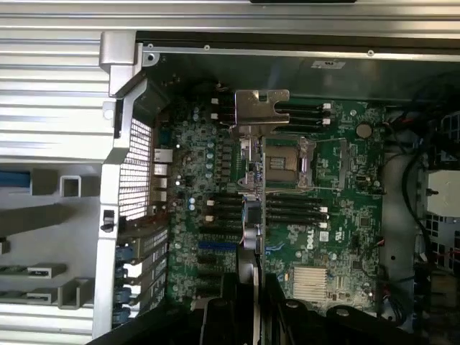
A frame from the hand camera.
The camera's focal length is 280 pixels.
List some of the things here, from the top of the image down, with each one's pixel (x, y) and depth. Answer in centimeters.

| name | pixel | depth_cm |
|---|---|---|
| green motherboard | [322, 238] | 38.1 |
| silver heatsink | [310, 282] | 37.3 |

